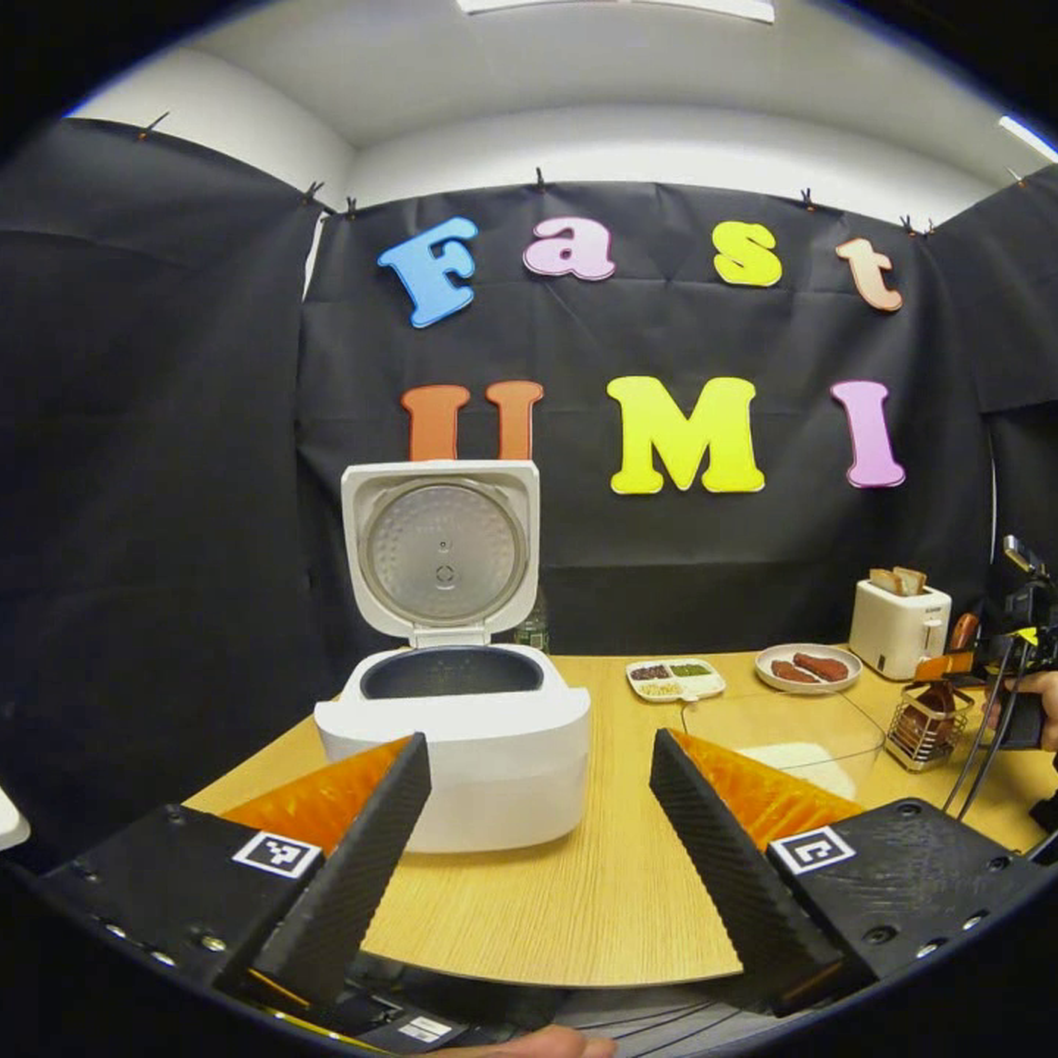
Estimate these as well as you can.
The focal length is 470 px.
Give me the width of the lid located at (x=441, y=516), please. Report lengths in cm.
~22.2 cm

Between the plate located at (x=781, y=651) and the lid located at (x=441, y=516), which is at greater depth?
the plate

